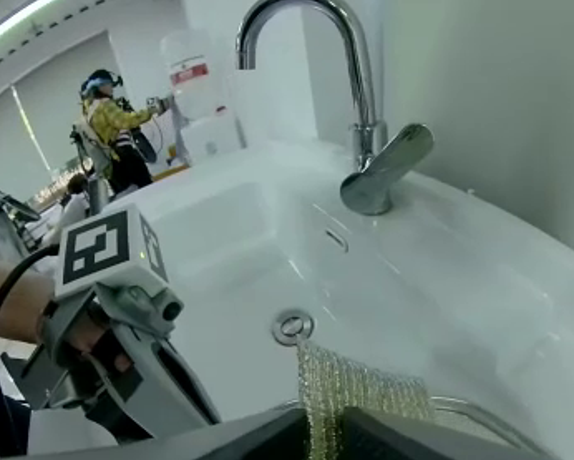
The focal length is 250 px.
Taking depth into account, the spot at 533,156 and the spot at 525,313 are 0.235 m apart.
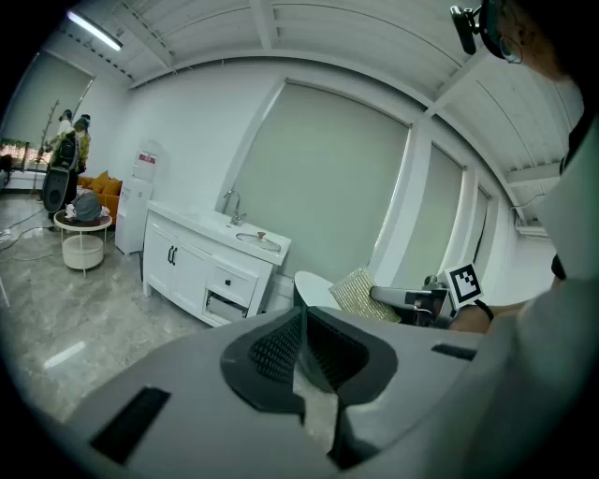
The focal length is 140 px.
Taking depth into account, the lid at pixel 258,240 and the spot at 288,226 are 0.443 m apart.
